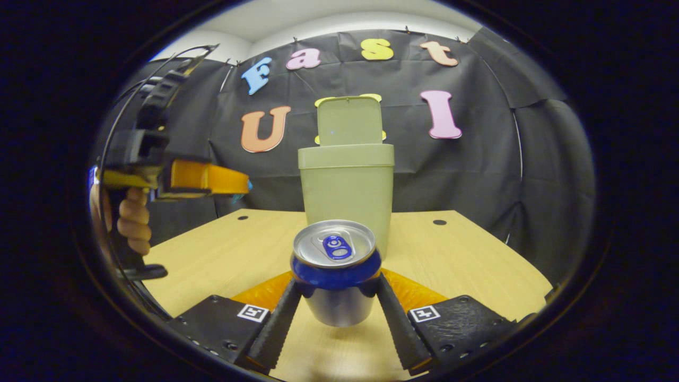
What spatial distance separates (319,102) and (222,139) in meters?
0.660

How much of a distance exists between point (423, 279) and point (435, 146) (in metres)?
0.645

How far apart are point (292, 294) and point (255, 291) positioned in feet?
0.090

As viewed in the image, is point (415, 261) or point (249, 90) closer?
point (415, 261)

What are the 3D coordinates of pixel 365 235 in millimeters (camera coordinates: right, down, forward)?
(17, 32, 121)

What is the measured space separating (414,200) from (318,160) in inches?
22.85

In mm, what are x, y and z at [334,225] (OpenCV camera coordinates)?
(-5, 26, 130)

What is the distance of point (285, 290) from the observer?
0.101 metres

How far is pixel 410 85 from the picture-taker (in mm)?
635

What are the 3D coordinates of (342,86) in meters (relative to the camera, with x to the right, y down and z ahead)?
(0.005, -0.680, 0.734)

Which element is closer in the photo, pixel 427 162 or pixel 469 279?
pixel 469 279

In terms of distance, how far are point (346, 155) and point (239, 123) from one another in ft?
2.998

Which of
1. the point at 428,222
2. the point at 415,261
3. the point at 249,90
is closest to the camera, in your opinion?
the point at 415,261

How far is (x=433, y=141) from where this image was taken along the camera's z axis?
65.4 cm

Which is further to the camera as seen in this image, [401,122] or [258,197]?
[258,197]

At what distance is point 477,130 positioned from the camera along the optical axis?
0.561 m

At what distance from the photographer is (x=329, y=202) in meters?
0.343

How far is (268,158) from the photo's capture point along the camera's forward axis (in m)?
0.828

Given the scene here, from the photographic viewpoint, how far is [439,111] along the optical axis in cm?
60.2

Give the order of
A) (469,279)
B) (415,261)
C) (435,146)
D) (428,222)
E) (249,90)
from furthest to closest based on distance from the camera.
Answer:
1. (249,90)
2. (435,146)
3. (428,222)
4. (415,261)
5. (469,279)

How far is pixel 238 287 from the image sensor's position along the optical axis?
10.08 inches

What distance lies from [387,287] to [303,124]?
0.888 metres

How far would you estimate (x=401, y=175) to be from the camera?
0.732 metres
